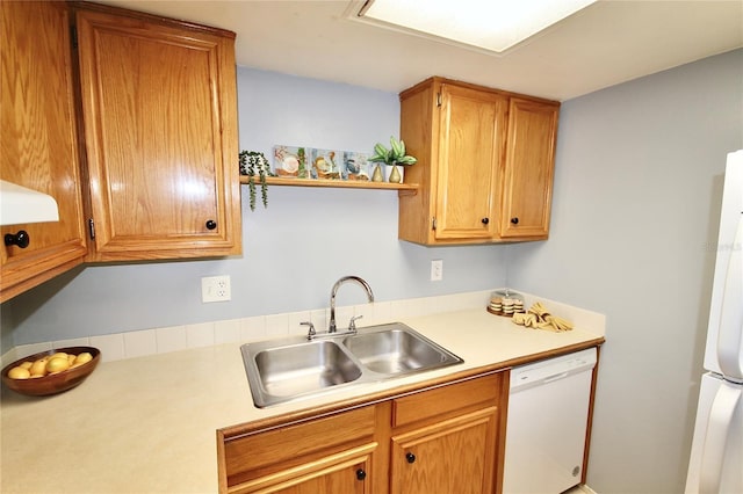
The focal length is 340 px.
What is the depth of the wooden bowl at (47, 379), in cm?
113.3
